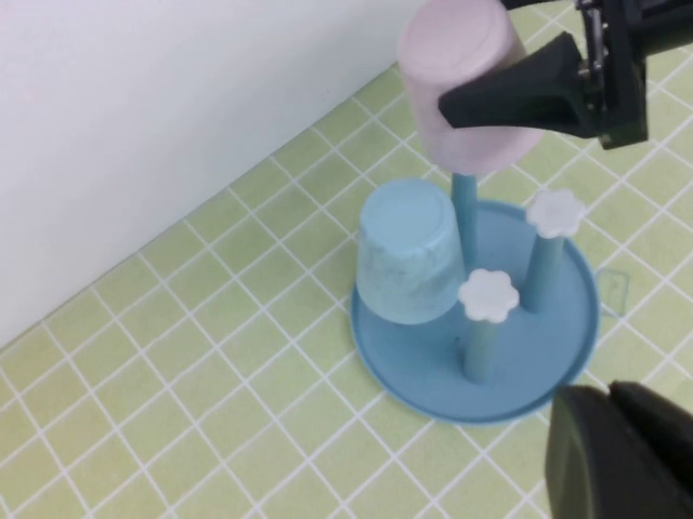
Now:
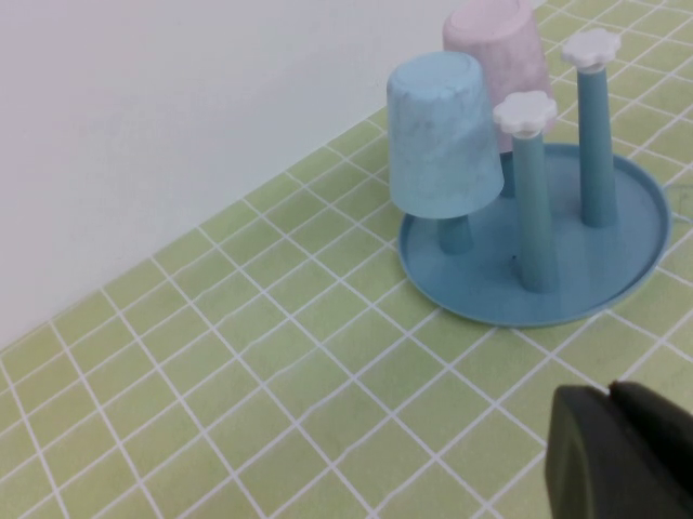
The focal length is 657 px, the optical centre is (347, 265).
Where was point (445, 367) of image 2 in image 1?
[391, 456]
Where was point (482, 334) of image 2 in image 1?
[424, 423]
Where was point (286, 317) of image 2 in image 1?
[241, 381]
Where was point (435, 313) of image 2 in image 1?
[383, 394]
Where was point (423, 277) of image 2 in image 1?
[372, 350]
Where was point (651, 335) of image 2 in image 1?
hidden
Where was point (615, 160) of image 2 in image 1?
hidden
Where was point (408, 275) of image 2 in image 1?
[358, 348]
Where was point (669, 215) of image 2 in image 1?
[598, 308]
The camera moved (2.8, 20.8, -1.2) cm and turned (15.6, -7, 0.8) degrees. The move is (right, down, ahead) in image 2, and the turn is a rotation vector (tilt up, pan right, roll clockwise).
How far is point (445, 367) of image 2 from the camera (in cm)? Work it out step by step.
Same point in image 1: (391, 456)
Lens distortion: small
With the camera's turn undone = (391, 456) rotated by (-15.6, 7, -0.8) degrees = (489, 677)
Shift in y = 677 - 367 = 310 px
Pixels from centre = 677 - 265 = 412 px
Depth = (focal length * move down - pixels from centre * move ahead) / shift = (657 * 20.8 - 412 * (-1.2)) / 310 = (13665.6 - (-494.4)) / 310 = 14160 / 310 = 45.7 cm
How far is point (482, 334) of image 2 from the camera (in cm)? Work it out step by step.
Same point in image 1: (424, 423)
Lens distortion: small
With the camera's turn undone = (424, 423) rotated by (-15.6, 7, -0.8) degrees = (525, 636)
Shift in y = 636 - 334 = 302 px
Pixels from centre = 636 - 265 = 371 px
Depth = (focal length * move down - pixels from centre * move ahead) / shift = (657 * 20.8 - 371 * (-1.2)) / 302 = (13665.6 - (-445.2)) / 302 = 14110.8 / 302 = 46.7 cm
